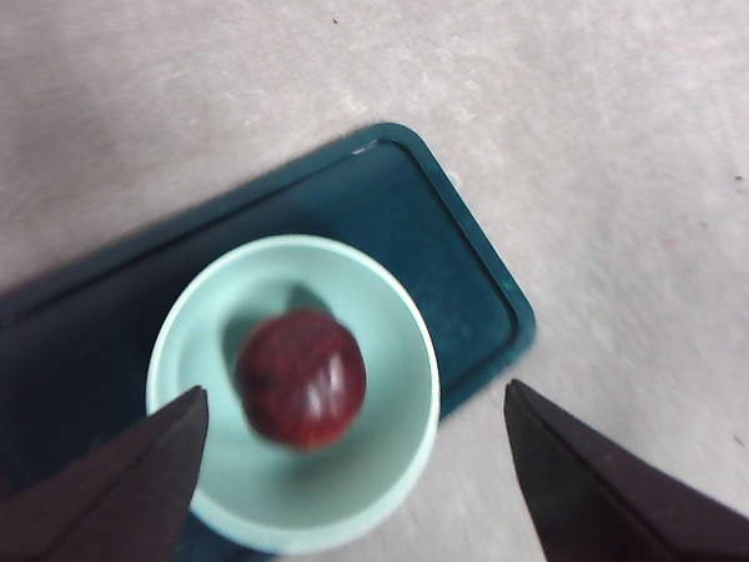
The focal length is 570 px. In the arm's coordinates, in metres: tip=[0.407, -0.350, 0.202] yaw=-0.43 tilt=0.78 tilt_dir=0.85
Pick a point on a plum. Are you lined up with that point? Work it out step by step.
Plum: pixel (301, 379)
Spot straight below the gripper: (278, 445)
Offset right in the picture ≈ 0.006 m
Offset up in the picture ≈ 0.025 m
Picture right, in the arm's axes = (cos(yaw), sin(yaw)) = (cos(-0.43), sin(-0.43)) = (0.909, -0.417)
Picture up, in the arm's axes = (-sin(yaw), cos(yaw)) = (0.417, 0.909)
Move = offset right × picture right + offset up × picture up = 0.006 × (0.909, -0.417) + 0.025 × (0.417, 0.909) = (0.016, 0.020) m
New position = tip + move = (0.407, -0.350) + (0.016, 0.020) = (0.423, -0.330) m
Distance to move = √(0.016² + 0.020²) = 0.026 m
Lined up (within 0.02 m)? 0.026 ≥ 0.02, so no
